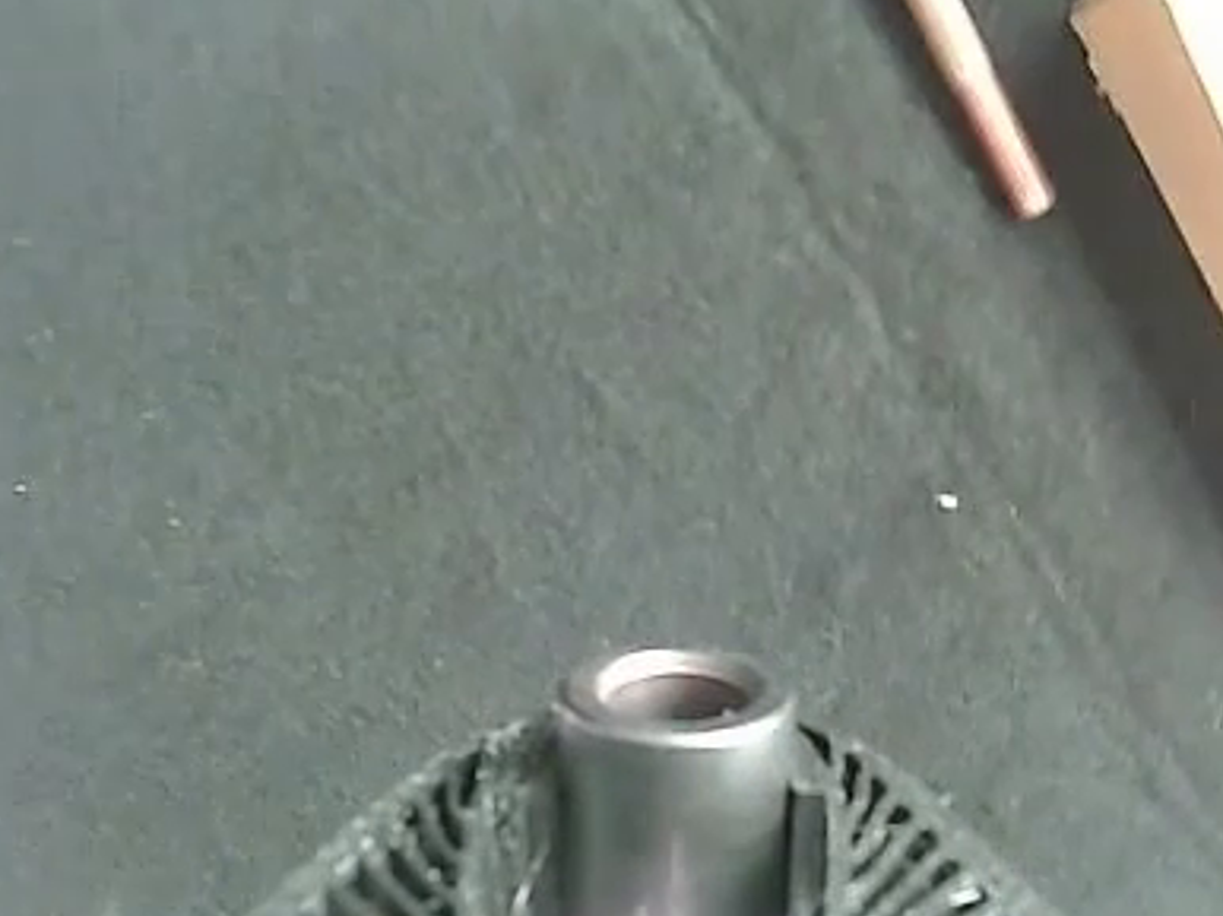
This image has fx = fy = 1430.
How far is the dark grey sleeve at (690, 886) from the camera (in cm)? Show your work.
True span ~ 2.0 cm
Edges: (552, 884), (786, 889)
Span in the image = sqrt((786 - 552)**2 + (889 - 884)**2) = 234 px
Distance from the camera = focal length * true span / span in the image = 1430 * 2.0 / 234 = 12.2 cm
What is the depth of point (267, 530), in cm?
28.1
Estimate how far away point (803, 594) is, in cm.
29.8
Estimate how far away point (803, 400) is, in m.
0.29
